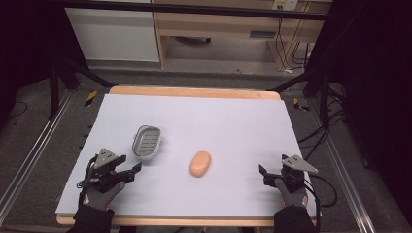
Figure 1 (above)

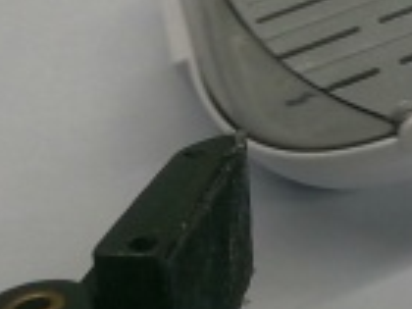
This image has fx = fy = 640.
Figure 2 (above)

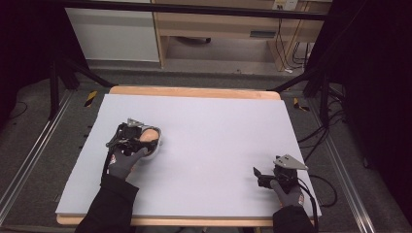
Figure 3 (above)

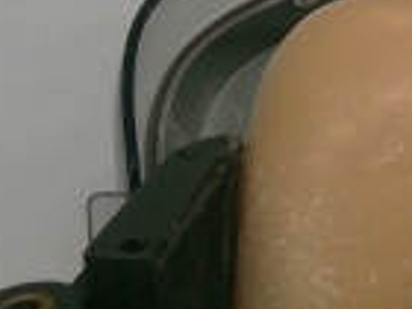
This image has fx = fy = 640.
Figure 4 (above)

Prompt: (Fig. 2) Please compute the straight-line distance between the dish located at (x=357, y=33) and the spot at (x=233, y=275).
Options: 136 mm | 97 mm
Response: 97 mm

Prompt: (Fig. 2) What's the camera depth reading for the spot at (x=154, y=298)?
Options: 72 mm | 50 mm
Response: 72 mm

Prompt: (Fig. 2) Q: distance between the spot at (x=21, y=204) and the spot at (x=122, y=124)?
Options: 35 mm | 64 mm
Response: 35 mm

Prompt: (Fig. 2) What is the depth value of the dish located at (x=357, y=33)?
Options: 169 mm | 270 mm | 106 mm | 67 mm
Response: 169 mm

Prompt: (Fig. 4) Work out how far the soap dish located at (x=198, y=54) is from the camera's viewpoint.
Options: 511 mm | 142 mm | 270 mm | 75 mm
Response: 142 mm

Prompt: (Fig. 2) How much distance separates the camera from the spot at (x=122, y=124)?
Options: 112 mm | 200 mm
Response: 200 mm

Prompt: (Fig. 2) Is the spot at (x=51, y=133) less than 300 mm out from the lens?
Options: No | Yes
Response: Yes

